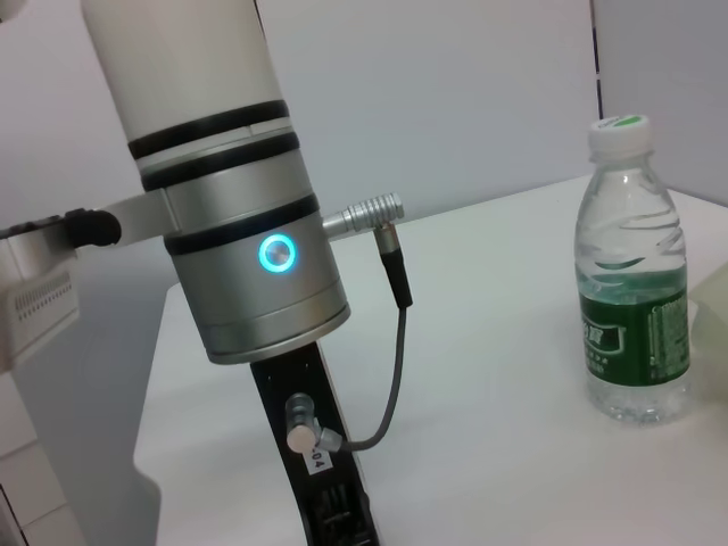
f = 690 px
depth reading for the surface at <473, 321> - 0.589 m.
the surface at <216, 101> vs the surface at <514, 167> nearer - The surface at <216, 101>.
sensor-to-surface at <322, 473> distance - 0.294 m.
